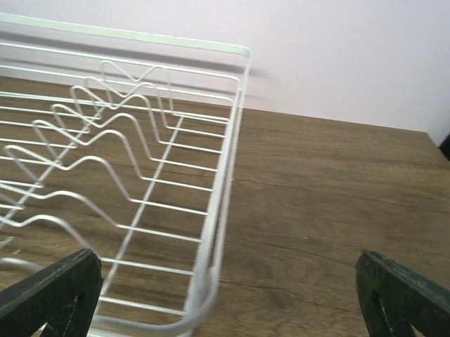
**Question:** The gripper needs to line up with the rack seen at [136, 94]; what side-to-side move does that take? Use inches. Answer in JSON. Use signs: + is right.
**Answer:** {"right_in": -5.6}

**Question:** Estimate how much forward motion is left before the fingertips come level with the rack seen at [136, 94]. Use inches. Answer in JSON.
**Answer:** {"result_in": 14.3}

